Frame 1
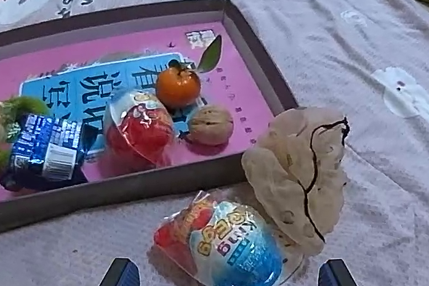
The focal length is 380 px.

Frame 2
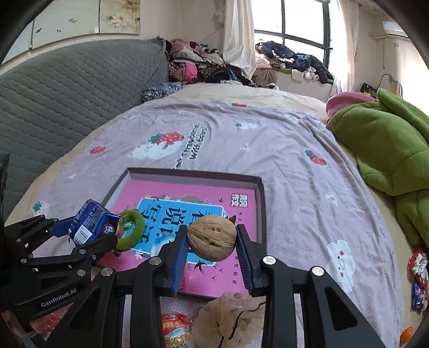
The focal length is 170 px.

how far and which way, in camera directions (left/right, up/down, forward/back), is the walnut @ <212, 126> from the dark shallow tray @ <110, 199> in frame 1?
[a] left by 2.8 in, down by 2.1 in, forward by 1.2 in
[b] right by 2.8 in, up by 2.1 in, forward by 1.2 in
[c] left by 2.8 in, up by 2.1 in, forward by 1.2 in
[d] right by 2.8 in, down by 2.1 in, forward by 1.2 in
b
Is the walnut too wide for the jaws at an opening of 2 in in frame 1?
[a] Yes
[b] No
b
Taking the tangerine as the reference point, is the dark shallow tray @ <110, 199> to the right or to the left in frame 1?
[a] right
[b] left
b
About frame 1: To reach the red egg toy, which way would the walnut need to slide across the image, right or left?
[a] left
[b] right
a
